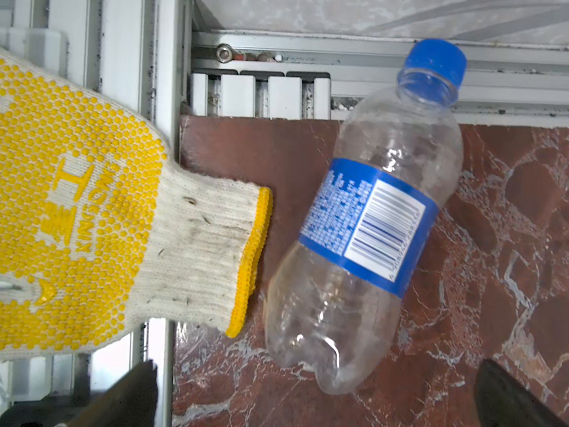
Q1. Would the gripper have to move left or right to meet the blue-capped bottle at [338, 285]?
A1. right

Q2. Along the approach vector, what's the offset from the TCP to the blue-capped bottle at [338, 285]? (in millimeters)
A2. 46 mm

